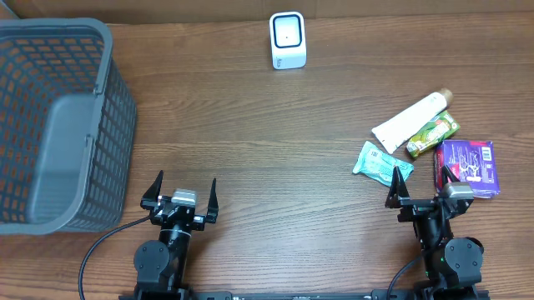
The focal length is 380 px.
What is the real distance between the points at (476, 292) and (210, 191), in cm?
49.5
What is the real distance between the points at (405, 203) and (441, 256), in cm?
11.4
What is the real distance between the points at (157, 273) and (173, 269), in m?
0.049
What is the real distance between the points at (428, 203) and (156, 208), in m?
0.488
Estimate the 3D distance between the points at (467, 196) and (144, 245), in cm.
56.6
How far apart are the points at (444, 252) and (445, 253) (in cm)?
0.4
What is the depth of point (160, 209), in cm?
69.6
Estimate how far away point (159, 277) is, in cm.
58.9
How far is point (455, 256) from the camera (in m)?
0.578
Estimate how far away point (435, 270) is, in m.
0.645
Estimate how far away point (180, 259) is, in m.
0.679
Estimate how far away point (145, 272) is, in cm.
59.0
